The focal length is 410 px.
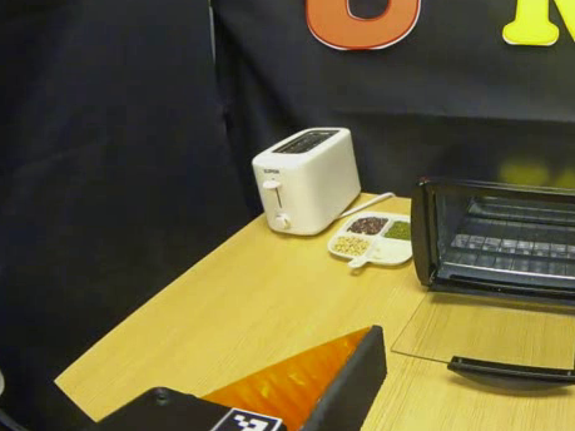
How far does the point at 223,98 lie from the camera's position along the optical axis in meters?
0.932

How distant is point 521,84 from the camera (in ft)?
1.951

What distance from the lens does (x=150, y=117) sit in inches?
33.00

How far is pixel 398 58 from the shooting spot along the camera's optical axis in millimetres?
712

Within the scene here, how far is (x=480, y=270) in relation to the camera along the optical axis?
1.535ft

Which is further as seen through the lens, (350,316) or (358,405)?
(350,316)

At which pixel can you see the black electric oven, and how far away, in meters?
[550,241], 0.449 meters

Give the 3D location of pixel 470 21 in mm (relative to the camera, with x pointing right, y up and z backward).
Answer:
(307, 410, -601)

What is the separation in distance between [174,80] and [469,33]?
63.7cm

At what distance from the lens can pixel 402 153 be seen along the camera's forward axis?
0.788 metres

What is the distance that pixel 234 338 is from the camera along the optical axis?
1.700 feet

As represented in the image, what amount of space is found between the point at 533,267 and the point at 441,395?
0.734 ft

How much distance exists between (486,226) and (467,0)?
1.573 ft

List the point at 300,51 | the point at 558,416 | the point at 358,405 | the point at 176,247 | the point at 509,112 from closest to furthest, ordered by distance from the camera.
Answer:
the point at 358,405, the point at 558,416, the point at 509,112, the point at 300,51, the point at 176,247

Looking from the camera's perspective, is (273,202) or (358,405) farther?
(273,202)

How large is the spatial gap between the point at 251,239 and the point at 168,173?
311 millimetres

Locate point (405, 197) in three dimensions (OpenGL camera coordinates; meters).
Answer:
(0.251, 0.044, -0.825)

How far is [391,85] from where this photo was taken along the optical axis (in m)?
0.744
